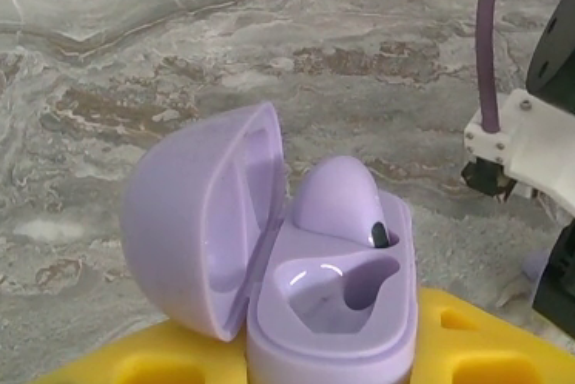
Q: To crop the earbud at pixel column 336, row 202 out of this picture while leaving the lid in, which edge, right or left, should the crop come from?
A: right
Q: If this photo were mirrored horizontally, would the lid appear to the right or left of the earbud at pixel column 336, row 202?
A: right
